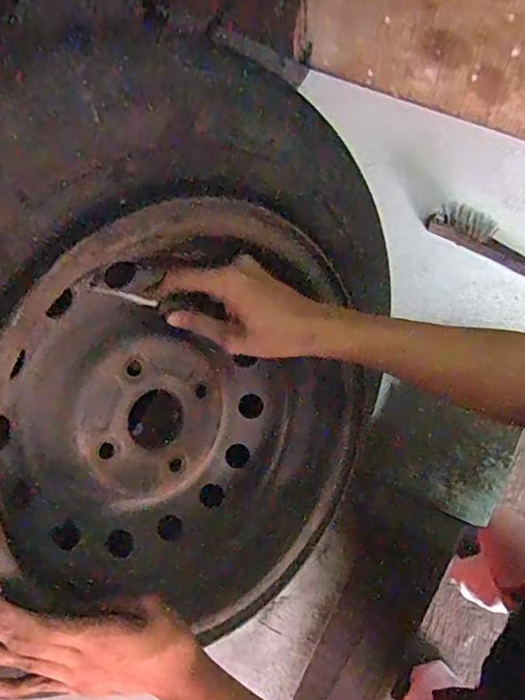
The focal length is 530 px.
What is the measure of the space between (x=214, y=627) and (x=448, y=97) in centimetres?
88.5

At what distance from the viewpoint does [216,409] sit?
564 millimetres

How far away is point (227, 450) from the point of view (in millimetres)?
609

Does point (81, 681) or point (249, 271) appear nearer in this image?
point (81, 681)

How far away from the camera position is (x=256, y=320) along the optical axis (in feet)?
1.43

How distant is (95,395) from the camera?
18.83 inches

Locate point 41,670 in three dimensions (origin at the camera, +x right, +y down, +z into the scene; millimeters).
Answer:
(-155, 224, 342)

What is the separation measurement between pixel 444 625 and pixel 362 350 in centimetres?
107.6

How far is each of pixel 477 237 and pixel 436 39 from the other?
0.31 m

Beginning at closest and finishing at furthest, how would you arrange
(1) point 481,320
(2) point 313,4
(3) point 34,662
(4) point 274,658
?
(3) point 34,662, (4) point 274,658, (1) point 481,320, (2) point 313,4

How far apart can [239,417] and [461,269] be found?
43.3 cm

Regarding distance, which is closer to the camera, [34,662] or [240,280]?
[34,662]

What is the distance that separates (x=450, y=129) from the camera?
95.4 centimetres

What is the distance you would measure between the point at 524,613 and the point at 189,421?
42.2 cm

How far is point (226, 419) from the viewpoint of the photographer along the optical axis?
0.61 metres

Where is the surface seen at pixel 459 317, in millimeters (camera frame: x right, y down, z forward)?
(295, -43, 794)

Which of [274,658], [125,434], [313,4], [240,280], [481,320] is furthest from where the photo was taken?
[313,4]

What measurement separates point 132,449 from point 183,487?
0.08 meters

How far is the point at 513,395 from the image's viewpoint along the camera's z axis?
410 millimetres

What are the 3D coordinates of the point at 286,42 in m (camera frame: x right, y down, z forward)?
(0.044, -0.498, 0.986)

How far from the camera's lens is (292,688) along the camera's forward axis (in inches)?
22.61

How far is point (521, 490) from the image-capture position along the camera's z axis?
128.7 centimetres

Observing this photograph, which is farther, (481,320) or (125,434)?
(481,320)
